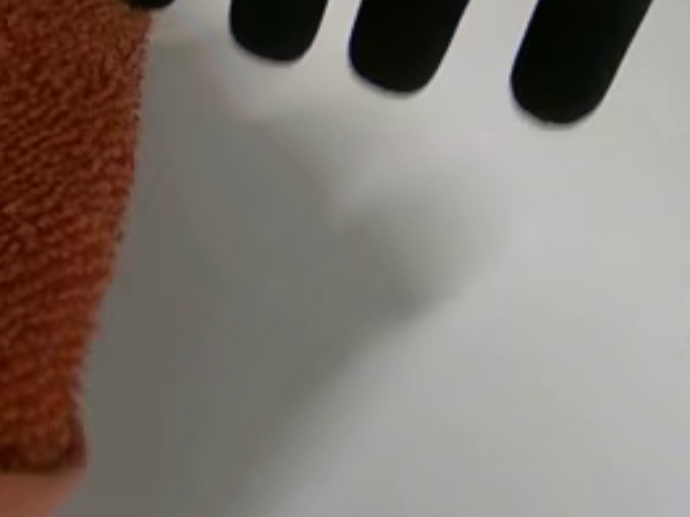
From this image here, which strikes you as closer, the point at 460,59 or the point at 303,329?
the point at 303,329

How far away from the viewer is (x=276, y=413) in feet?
0.500

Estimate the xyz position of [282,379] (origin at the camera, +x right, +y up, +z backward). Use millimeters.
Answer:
(-10, -18, -157)

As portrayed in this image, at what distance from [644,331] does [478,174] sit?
4.9 cm

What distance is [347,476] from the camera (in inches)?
6.07

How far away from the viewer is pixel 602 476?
0.195 meters

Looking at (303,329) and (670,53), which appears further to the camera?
(670,53)

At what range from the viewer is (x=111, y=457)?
129mm

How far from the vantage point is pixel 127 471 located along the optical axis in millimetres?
129

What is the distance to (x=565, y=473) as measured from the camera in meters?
0.189

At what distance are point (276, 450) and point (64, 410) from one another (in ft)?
0.148

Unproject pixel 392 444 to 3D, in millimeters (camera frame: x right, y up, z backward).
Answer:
(7, -29, -164)

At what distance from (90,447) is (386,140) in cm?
11.0

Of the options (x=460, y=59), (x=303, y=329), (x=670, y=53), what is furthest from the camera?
(x=670, y=53)

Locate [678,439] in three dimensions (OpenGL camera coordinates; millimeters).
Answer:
(65, -36, -220)

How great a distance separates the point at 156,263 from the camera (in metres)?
0.155

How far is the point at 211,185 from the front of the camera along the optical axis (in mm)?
174

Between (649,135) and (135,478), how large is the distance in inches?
8.79

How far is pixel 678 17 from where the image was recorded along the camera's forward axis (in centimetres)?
40.9

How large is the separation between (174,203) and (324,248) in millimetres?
31

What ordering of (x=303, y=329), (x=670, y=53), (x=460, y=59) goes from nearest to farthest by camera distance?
(x=303, y=329)
(x=460, y=59)
(x=670, y=53)

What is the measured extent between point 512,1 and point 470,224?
0.116 metres
